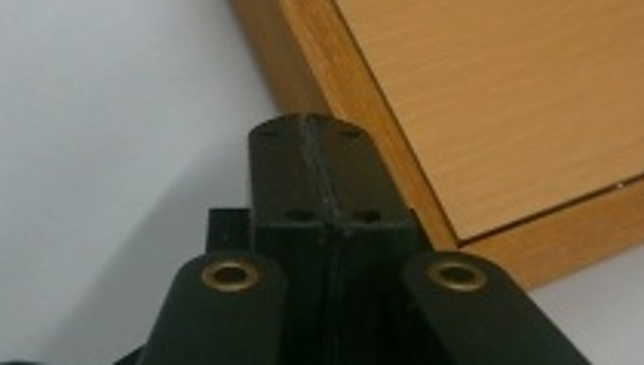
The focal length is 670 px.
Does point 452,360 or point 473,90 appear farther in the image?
point 473,90

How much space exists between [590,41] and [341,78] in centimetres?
5.2

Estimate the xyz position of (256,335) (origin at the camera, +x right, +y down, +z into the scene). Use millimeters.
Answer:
(-6, 15, 63)

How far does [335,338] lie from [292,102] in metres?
0.05

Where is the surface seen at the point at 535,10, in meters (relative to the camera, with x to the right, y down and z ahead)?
(0.039, -0.031, 0.127)

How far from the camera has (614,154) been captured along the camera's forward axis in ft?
0.39

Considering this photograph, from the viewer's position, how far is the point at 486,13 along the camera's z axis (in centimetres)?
12.3

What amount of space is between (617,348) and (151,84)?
0.10 meters

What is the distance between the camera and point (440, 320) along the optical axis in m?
0.07

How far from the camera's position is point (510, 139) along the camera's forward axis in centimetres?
11.3

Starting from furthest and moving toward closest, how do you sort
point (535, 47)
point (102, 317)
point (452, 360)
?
point (535, 47) > point (102, 317) > point (452, 360)

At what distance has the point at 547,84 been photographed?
121mm

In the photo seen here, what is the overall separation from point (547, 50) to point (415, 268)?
0.215ft

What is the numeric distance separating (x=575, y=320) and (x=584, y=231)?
1.6cm

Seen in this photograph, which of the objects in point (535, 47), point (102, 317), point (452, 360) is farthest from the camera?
point (535, 47)

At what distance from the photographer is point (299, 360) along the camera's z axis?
0.264 ft

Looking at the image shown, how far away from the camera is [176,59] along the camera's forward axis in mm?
125

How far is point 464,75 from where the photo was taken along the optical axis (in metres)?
0.12

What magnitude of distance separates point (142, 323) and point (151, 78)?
46mm

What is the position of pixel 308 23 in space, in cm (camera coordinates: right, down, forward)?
(-0.2, -2.5, 10.8)

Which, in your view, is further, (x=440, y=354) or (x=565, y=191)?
(x=565, y=191)

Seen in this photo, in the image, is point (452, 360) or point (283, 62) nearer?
point (452, 360)

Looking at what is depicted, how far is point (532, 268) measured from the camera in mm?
106
